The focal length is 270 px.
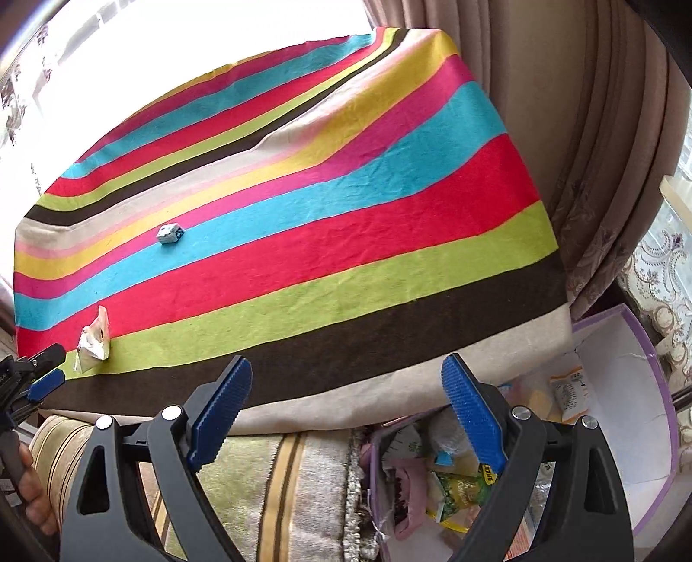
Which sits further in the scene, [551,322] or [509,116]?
[509,116]

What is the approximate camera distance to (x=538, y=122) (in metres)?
0.412

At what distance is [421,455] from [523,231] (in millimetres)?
212

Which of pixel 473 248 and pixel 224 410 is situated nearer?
pixel 224 410

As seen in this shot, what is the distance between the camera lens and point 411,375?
154mm

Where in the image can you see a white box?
(644, 436)

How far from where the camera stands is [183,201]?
32.5 centimetres

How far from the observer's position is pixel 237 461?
0.125 metres

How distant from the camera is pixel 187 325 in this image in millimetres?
200

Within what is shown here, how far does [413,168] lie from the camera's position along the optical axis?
0.244 meters

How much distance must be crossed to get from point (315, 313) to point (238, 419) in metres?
0.093

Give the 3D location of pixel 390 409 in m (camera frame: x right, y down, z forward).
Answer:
(0.026, 0.073, 0.147)

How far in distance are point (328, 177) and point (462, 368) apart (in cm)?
25.7

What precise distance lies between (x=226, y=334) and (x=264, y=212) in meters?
0.140

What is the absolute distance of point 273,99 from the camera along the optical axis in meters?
0.397

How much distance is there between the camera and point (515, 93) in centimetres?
35.0

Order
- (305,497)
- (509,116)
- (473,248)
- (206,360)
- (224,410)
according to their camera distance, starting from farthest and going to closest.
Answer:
(509,116)
(473,248)
(206,360)
(305,497)
(224,410)

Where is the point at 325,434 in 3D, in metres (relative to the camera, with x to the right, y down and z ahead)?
(-0.014, 0.094, 0.153)
